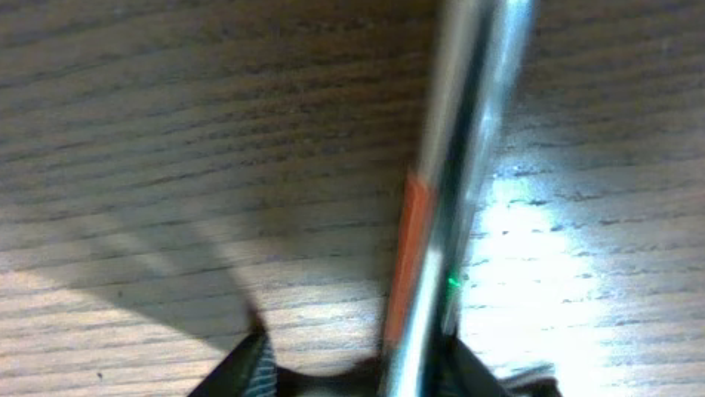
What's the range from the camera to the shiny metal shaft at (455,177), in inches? 2.7
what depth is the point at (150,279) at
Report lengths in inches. 3.4
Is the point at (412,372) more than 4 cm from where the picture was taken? Yep
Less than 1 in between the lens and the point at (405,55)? Nope
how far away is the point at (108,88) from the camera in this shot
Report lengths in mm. 65
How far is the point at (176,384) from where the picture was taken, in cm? 10.5
